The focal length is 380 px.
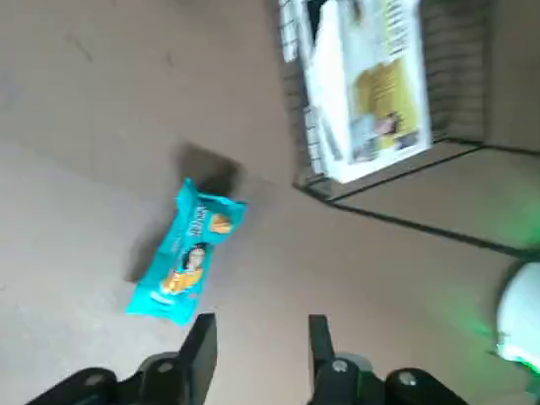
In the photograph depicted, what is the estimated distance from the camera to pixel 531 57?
41.2 cm

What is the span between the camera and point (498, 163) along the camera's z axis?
439mm

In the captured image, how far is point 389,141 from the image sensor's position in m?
0.310

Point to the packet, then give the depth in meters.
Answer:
(186,254), 0.292 meters

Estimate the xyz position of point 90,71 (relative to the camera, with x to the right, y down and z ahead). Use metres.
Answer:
(-0.128, -0.093, 0.274)

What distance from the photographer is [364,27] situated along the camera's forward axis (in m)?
0.268

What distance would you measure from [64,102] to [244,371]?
297 mm

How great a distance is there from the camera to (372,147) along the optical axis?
30.2 cm

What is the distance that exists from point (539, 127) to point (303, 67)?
34.0 cm

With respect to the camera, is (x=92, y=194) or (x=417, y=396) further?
(x=92, y=194)

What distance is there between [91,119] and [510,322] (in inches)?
21.49

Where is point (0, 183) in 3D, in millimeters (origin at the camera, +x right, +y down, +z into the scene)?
(-189, -13, 274)

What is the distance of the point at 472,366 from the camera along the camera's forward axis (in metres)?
0.532

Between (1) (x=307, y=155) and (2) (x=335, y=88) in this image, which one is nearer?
(2) (x=335, y=88)

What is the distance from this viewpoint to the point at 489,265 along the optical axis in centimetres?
48.4

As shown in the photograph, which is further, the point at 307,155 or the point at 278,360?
the point at 278,360

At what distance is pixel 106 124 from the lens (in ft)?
0.942

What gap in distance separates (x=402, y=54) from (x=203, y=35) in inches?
6.17
